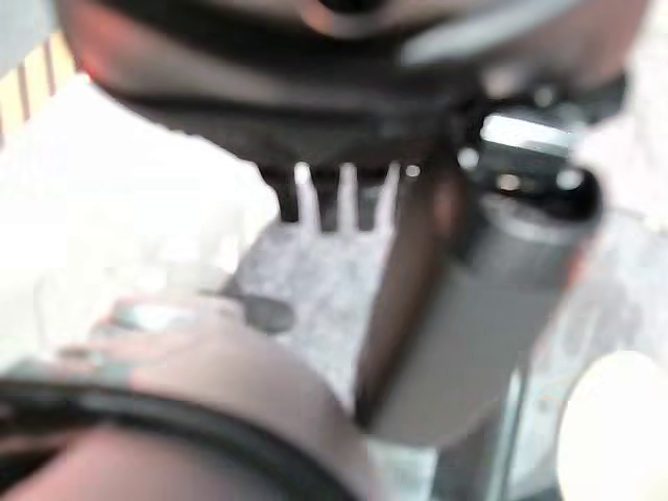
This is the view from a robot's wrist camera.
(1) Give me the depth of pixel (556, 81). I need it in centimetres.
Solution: 5.0
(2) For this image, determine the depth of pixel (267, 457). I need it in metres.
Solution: 0.079
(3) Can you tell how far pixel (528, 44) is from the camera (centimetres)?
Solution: 4.3
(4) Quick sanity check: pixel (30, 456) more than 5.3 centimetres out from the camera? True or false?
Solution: true
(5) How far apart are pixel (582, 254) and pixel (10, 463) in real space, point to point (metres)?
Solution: 0.141
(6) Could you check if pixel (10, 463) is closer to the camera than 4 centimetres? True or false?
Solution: false
